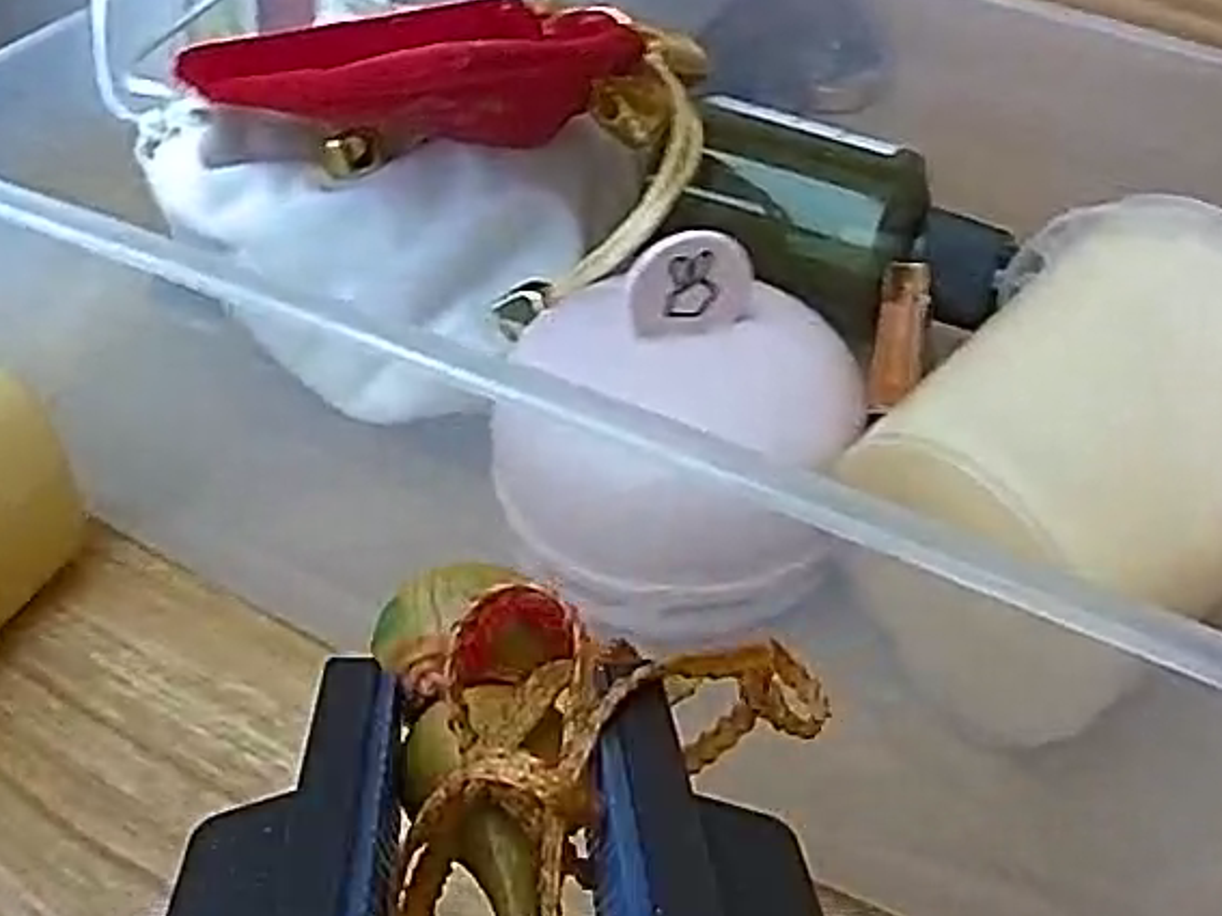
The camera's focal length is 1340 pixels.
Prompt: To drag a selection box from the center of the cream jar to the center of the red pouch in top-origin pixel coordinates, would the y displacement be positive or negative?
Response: negative

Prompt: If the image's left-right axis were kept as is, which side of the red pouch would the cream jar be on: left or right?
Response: right

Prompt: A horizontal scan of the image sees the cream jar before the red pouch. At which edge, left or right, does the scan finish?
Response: left

